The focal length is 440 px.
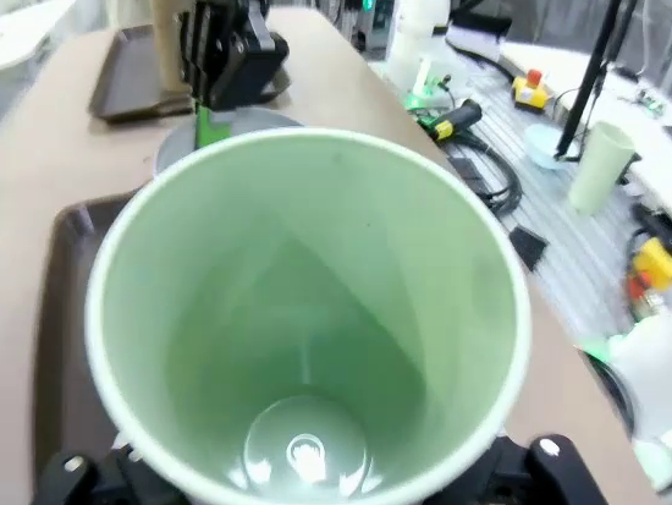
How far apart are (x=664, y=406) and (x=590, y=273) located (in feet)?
0.928

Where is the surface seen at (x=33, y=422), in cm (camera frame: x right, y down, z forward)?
(-21.2, 11.8, 24.4)

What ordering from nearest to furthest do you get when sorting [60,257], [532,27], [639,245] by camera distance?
1. [60,257]
2. [639,245]
3. [532,27]

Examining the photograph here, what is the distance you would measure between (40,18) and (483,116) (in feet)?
4.146

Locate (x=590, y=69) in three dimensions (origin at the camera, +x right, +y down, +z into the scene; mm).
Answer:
(407, -295, 588)

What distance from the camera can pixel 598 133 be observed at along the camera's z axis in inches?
25.14

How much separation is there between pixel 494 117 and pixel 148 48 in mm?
744

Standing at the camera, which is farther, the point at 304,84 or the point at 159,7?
the point at 304,84

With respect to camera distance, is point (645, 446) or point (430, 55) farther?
point (430, 55)

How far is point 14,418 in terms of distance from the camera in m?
0.265

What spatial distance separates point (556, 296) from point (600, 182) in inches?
9.83

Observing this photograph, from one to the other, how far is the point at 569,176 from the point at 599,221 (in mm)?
131

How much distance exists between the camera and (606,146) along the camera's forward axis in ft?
2.063

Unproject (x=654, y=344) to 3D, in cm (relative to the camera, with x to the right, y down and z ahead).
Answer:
(36.3, 10.4, 40.8)

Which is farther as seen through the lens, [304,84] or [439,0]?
[439,0]

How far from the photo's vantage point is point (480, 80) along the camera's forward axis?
3.534 ft

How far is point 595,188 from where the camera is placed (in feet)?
2.262

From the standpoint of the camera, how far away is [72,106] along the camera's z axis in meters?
0.569

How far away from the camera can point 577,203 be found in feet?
2.397

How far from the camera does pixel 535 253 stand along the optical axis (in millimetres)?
624

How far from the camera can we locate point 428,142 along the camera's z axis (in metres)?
0.559

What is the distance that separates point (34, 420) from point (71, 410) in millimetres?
34

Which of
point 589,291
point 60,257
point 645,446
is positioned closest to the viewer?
point 60,257
